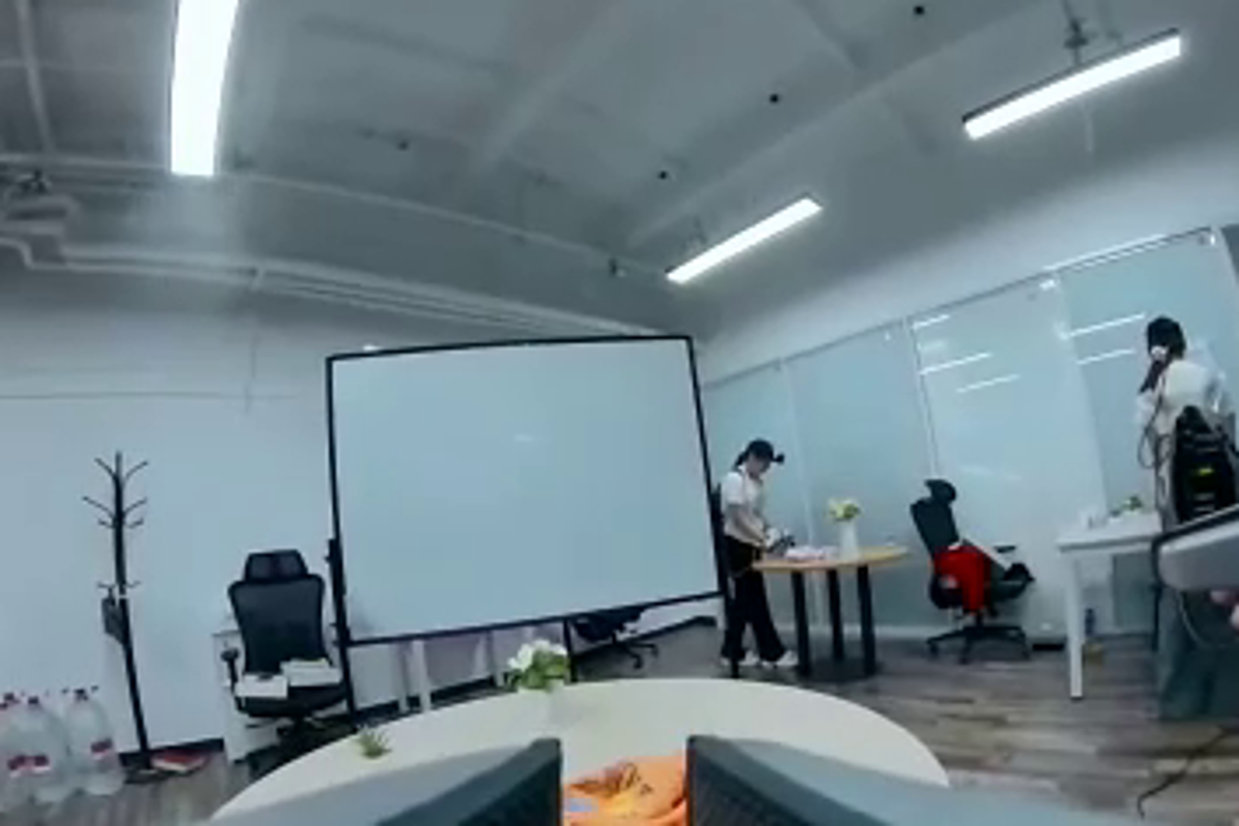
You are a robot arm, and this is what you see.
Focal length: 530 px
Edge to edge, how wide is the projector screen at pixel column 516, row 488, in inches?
About 46.9 in.

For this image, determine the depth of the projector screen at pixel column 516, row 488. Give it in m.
About 1.609 m.

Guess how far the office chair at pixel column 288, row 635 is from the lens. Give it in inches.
About 100.5 in.

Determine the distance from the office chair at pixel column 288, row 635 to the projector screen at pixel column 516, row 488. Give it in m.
About 1.920 m.

